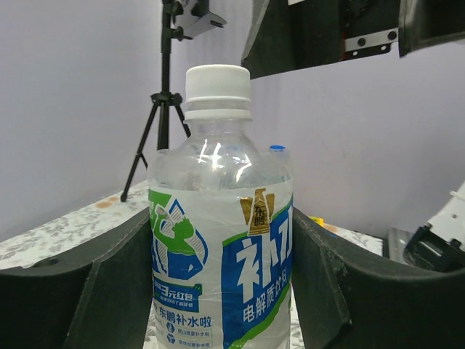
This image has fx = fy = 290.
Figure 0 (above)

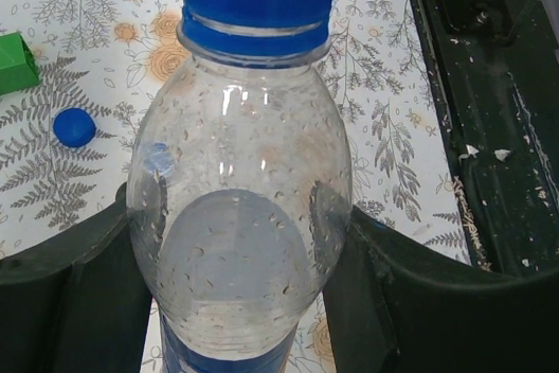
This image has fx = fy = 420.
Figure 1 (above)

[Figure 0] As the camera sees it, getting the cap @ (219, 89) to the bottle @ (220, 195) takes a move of 0.1cm to the right, 4.3cm down and 1.4cm back.
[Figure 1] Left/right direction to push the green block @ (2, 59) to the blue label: right.
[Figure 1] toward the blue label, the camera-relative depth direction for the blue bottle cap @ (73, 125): closer
